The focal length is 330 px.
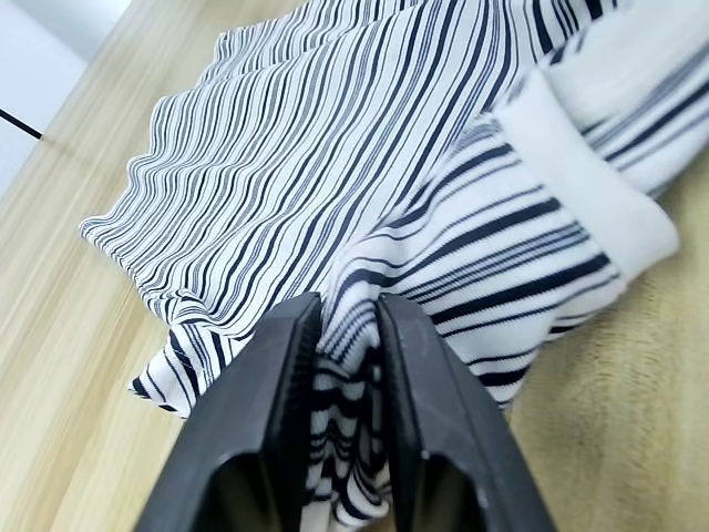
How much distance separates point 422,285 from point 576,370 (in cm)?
4.8

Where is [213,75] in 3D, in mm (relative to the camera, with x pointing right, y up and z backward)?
(-131, 190, -307)

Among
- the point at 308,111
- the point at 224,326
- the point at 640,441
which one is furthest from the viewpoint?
the point at 308,111

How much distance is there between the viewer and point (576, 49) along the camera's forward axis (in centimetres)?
9.4

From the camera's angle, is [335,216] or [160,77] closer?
[335,216]

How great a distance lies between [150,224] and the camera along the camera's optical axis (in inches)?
10.09

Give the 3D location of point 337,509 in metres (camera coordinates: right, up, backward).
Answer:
(-0.005, -0.058, -0.086)

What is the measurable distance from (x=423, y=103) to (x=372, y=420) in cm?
14.0

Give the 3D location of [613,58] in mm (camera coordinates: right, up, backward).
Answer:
(71, 62, -91)

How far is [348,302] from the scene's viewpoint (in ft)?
0.287

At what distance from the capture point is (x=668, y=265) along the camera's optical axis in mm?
91

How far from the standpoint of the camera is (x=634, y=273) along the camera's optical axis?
0.269 ft

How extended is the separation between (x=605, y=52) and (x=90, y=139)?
58.8 cm

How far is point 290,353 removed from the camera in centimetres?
6.7

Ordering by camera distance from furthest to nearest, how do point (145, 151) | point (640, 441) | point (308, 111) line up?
1. point (145, 151)
2. point (308, 111)
3. point (640, 441)

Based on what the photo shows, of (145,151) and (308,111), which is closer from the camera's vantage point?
(308,111)

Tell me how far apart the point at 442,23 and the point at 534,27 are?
47 mm

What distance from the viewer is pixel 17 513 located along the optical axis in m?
0.194

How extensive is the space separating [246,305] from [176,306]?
5.6 cm

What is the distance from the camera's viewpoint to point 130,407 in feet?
0.593

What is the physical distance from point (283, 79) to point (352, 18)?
61 mm

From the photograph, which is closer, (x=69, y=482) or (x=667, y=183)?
(x=667, y=183)

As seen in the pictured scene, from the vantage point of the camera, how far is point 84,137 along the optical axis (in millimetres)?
479
